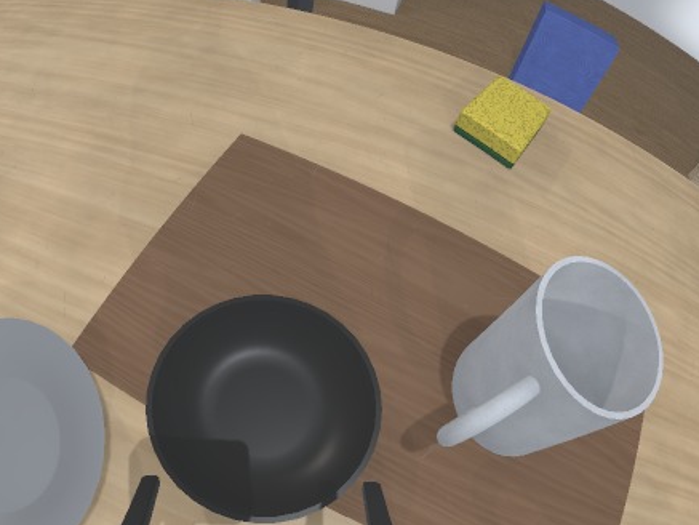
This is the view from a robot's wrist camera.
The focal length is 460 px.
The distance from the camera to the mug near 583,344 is 10 inches.
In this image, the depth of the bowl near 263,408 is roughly 9 inches.
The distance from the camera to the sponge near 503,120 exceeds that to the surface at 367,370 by 5 inches.
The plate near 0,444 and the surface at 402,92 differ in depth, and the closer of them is the plate near 0,444.
